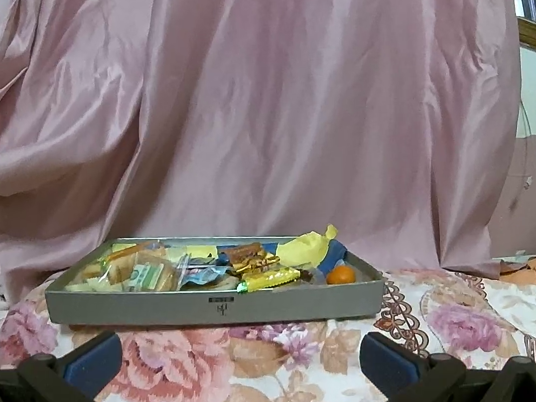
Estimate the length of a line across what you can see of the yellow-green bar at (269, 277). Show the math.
Physical span ≈ 5.6 cm
Edge pixels: (239, 285), (299, 271)
Span in the image = √((299 - 239)² + (285 - 271)²) = 62 px
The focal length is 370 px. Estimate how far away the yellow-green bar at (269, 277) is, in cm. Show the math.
Depth = focal length × physical span / span in the image = 370 × 5.6 / 62 = 33.4 cm
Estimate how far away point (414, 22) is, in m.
0.560
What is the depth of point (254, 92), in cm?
58.5
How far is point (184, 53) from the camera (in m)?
0.515
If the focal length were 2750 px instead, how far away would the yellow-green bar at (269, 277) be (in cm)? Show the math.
Depth = focal length × physical span / span in the image = 2750 × 5.6 / 62 = 248.4 cm
